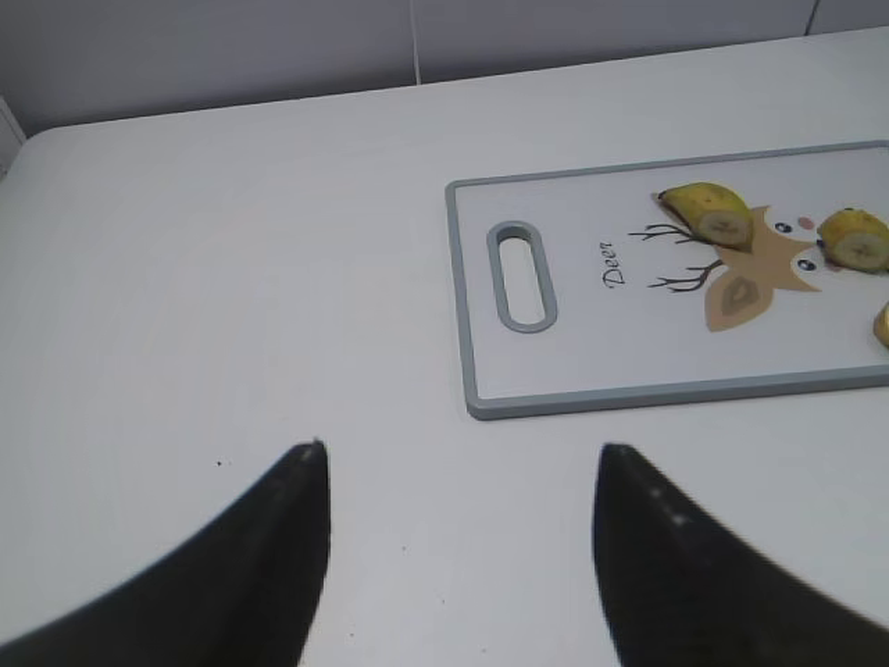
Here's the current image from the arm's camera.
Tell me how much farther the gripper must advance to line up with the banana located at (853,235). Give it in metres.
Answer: 0.340
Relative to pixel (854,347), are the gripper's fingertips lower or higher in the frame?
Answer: lower
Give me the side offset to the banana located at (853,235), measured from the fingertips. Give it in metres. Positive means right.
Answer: +0.261
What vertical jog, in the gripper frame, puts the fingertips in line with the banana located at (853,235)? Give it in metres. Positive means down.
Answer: +0.037
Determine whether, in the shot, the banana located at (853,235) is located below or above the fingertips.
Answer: above
